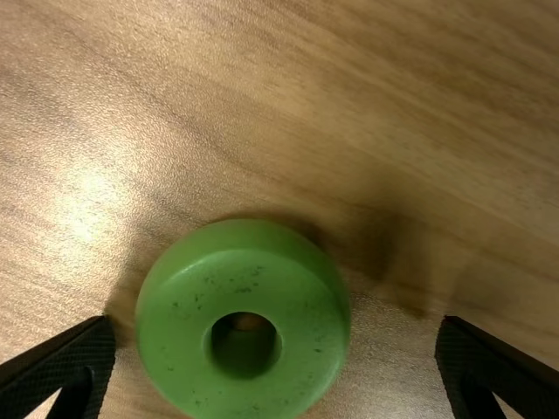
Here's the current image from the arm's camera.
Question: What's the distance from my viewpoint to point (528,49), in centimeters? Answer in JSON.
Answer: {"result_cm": 8.2}

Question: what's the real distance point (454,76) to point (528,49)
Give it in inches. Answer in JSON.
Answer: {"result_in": 0.7}

